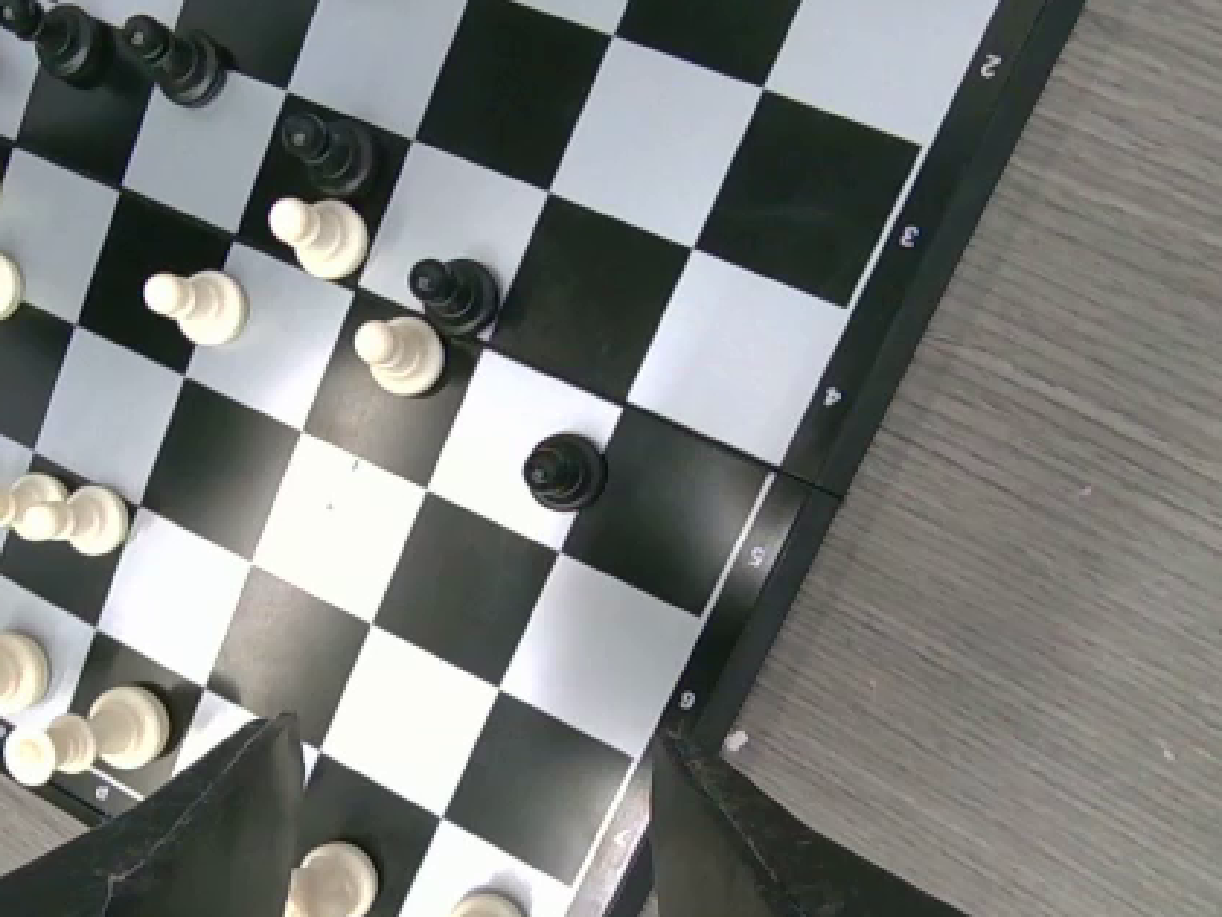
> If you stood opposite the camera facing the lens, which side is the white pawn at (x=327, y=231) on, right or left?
right
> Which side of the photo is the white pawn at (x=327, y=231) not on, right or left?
right
